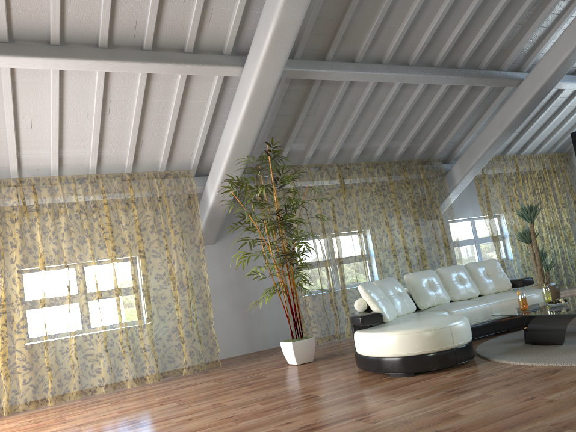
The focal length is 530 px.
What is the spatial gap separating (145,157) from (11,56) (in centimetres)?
220

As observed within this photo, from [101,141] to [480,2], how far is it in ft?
15.8

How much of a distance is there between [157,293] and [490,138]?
8127mm

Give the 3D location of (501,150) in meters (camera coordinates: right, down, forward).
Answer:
(3.92, -1.20, 9.81)

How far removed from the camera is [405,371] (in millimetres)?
4291

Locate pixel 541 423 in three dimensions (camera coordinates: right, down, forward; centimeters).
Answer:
(127, 103, 265)

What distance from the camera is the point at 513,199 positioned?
15.7 metres

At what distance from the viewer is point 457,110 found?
27.1 feet

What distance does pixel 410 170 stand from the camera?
1353cm

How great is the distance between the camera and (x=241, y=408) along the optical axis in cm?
414

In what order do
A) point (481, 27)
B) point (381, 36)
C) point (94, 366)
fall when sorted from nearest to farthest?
1. point (381, 36)
2. point (481, 27)
3. point (94, 366)

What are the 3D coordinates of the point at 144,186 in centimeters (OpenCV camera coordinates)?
(-346, -70, 1284)

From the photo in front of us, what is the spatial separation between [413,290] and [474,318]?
0.70 metres

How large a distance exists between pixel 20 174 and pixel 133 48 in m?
2.14

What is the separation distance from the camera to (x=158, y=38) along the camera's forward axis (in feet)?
17.7

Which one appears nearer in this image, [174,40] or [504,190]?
[174,40]

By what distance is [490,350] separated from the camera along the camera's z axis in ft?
15.7

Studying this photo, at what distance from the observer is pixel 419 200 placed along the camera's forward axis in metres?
13.7

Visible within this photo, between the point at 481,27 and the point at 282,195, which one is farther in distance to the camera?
the point at 282,195

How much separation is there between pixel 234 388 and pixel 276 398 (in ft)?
2.79

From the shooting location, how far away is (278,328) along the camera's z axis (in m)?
8.06

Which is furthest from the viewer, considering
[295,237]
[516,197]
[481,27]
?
[516,197]

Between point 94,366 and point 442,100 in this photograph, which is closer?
point 442,100
